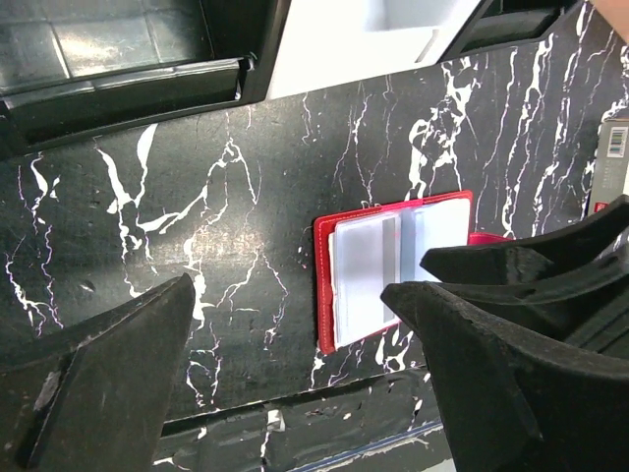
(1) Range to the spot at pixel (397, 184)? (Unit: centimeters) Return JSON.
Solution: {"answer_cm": 29.3}
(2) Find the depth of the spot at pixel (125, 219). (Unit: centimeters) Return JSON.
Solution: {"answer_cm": 20.2}
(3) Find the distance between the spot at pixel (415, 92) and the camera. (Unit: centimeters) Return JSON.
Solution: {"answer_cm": 28.0}
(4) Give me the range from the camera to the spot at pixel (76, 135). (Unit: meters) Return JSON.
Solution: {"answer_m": 0.153}
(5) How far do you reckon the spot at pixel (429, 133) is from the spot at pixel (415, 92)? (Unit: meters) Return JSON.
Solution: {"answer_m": 0.034}
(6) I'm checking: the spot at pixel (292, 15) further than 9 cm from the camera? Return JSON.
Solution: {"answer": true}
